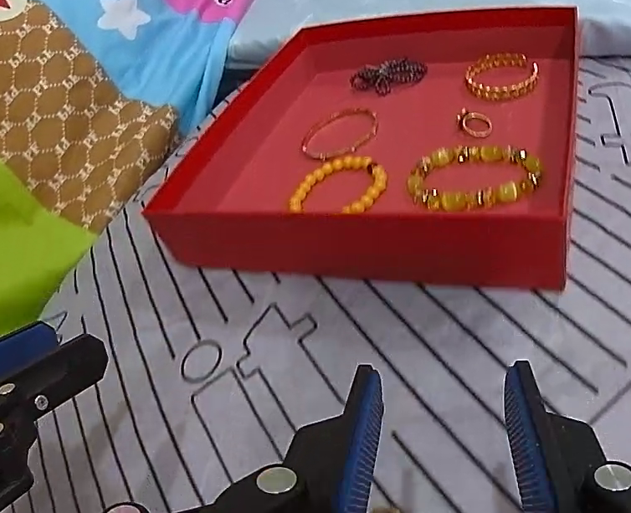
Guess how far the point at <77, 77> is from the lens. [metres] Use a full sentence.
The estimated depth of the point at <77, 77> from the camera is 0.46 m.
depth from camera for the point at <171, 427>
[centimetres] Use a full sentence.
From the lens, the point at <171, 427> is about 25 cm away.
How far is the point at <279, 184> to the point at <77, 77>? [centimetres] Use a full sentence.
In the real scene, the point at <279, 184> and the point at <77, 77> are separated by 27 cm, point to point.
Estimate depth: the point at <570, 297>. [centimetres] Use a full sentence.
From where the picture was taken, the point at <570, 297> is about 22 cm away.
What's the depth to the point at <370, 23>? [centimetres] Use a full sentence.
The point at <370, 23> has a depth from the camera of 41 cm.
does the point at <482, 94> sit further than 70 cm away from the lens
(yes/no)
No.
